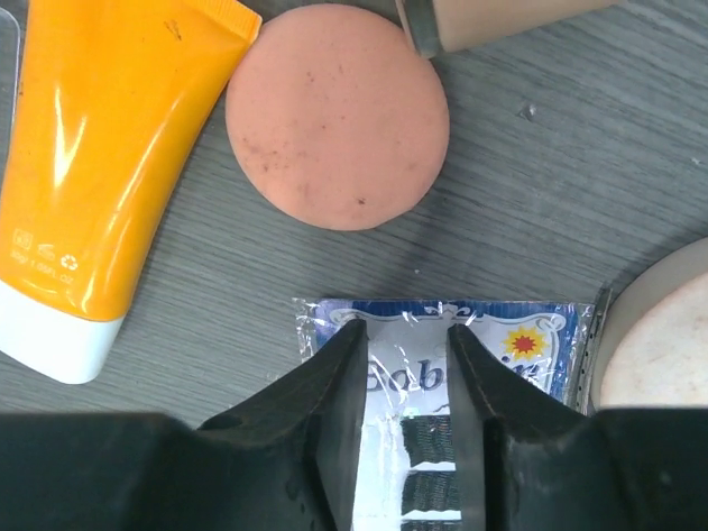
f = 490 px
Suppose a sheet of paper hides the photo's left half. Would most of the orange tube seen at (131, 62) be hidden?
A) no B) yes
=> B
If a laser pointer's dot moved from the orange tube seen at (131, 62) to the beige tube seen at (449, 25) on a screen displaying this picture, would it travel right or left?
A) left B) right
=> B
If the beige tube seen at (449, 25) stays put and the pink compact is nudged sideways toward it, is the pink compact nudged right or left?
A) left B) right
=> B
